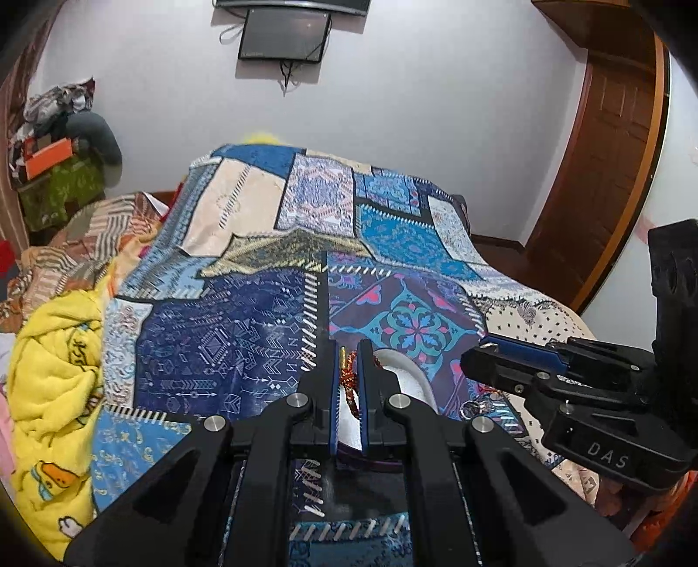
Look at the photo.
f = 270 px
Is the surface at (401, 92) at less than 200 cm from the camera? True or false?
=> True
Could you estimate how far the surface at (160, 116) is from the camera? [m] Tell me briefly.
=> The estimated depth of the surface at (160, 116) from the camera is 0.93 m.
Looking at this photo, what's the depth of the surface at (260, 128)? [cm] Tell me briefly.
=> The surface at (260, 128) appears at a camera distance of 116 cm.
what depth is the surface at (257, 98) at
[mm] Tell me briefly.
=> From where the picture was taken, the surface at (257, 98) is about 1046 mm away.
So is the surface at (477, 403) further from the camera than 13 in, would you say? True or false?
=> False
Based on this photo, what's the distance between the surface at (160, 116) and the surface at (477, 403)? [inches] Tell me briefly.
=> A string stretched from the surface at (160, 116) to the surface at (477, 403) would measure 65 in.
